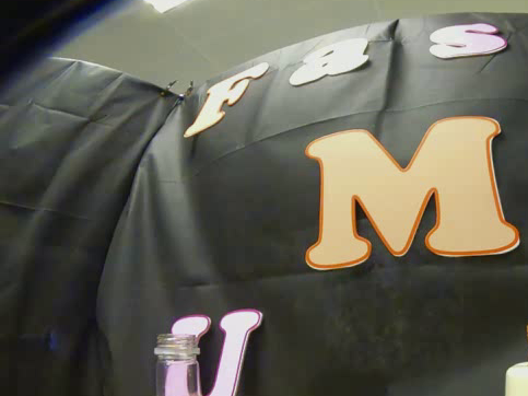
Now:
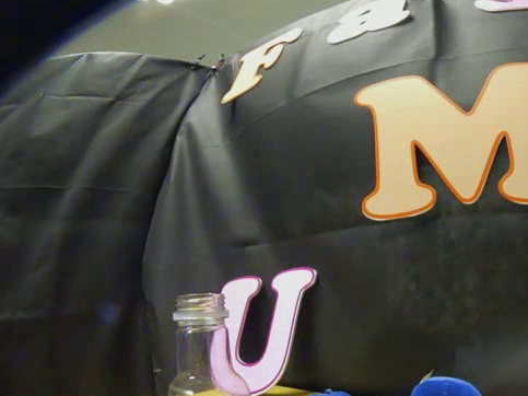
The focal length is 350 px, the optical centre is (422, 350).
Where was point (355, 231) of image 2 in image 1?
[298, 278]
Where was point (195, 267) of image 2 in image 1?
[148, 303]
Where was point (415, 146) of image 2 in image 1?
[355, 200]
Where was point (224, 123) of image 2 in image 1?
[184, 158]
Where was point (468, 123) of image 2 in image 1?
[403, 178]
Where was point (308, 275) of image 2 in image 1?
[255, 316]
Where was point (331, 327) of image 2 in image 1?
[274, 367]
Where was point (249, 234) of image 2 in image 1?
[201, 274]
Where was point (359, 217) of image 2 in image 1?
[302, 265]
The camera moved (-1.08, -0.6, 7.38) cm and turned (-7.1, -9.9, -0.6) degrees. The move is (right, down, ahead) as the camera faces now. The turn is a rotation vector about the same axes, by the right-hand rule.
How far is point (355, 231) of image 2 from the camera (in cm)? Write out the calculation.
In image 1: (298, 278)
Lens distortion: too large to triangulate
Depth ~ 60.0 cm
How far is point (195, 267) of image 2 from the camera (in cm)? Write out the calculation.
In image 1: (148, 303)
Lens distortion: too large to triangulate
Depth ~ 83.2 cm
